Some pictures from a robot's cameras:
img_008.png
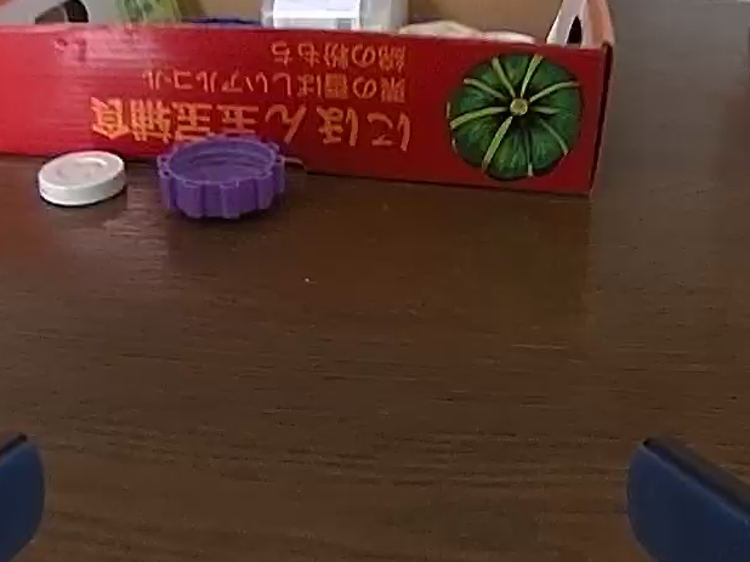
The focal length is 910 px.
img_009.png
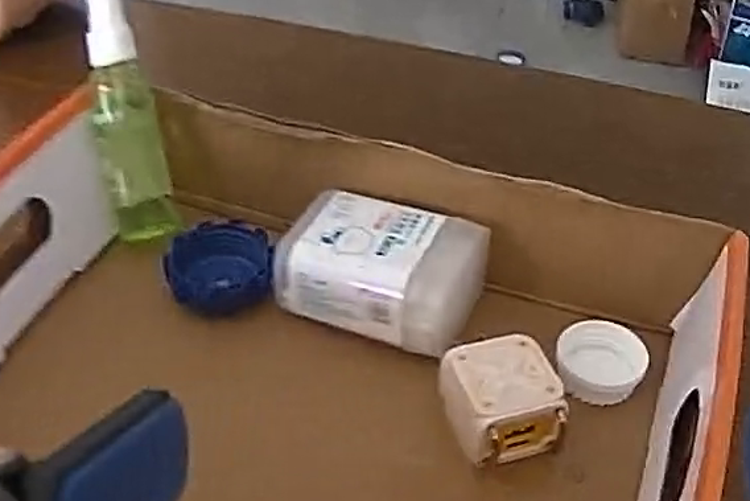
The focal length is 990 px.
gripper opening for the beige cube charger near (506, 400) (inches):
2
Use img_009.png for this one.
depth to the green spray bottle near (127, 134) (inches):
18
